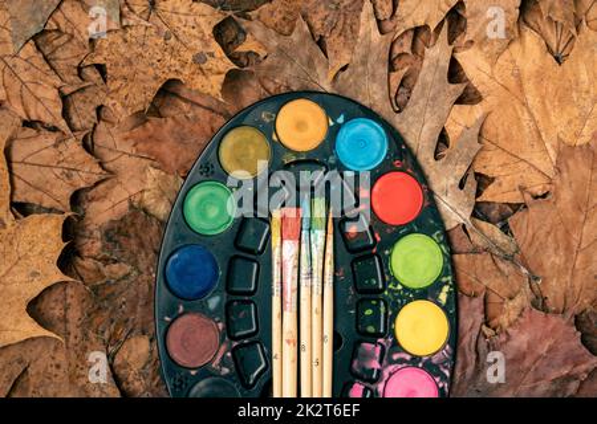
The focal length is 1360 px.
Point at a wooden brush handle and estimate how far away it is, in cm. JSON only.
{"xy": [305, 342], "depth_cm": 75.9}
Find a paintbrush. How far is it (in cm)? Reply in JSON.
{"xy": [316, 288], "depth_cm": 76.4}
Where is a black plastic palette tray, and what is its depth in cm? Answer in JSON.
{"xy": [352, 276], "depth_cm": 77.0}
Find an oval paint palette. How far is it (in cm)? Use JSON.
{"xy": [365, 255], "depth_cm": 77.0}
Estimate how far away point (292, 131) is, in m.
0.772
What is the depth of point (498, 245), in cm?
77.9
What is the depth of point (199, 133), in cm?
78.6
